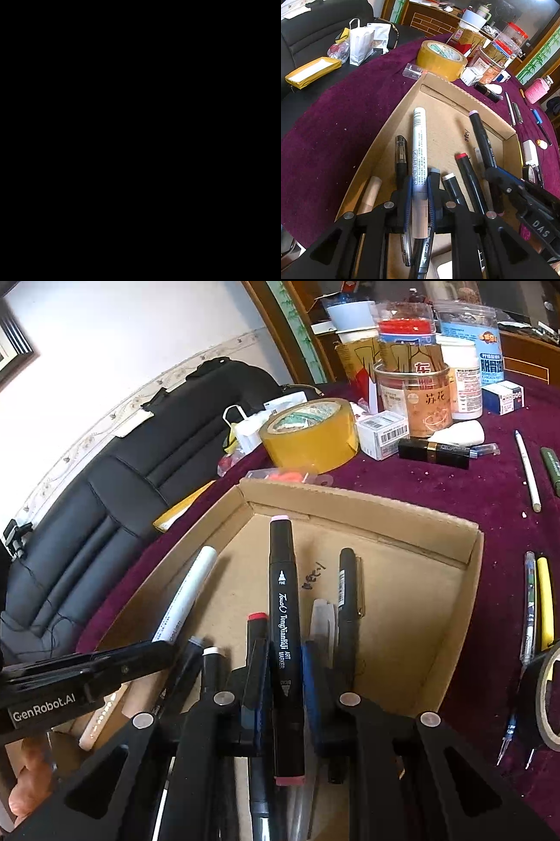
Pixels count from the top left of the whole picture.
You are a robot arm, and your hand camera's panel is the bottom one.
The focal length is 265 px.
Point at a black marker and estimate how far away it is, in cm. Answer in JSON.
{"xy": [282, 599], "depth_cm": 13.2}
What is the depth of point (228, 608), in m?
0.20
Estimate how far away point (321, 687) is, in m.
0.09
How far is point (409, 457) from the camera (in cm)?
22.1
